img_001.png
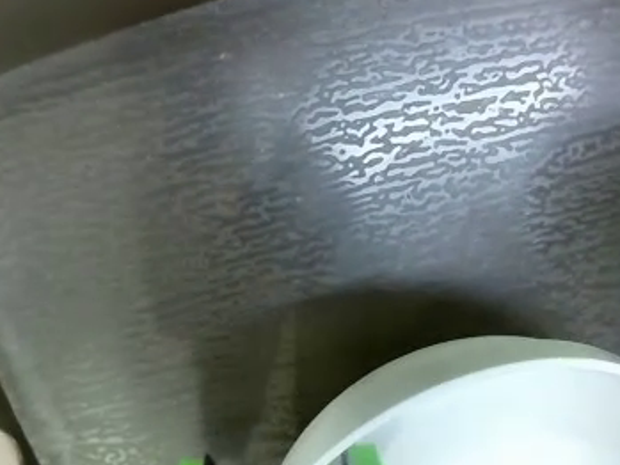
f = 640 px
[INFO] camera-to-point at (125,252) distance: 0.143 m
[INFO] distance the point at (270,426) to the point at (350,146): 0.074 m
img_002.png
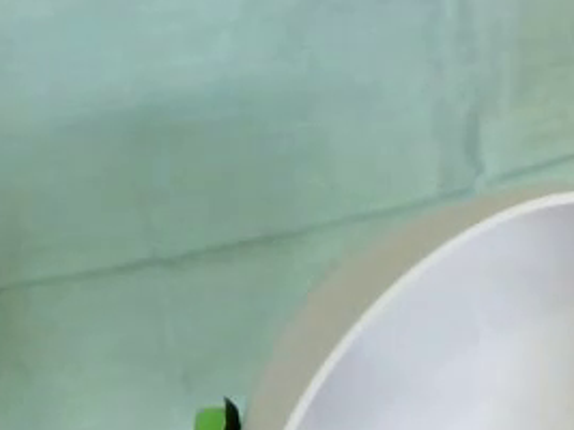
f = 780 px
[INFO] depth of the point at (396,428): 0.173 m
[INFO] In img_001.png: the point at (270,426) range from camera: 0.161 m
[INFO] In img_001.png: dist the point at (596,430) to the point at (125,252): 0.128 m
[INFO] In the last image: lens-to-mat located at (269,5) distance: 0.230 m
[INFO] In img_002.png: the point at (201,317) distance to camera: 0.246 m
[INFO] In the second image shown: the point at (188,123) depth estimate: 0.229 m
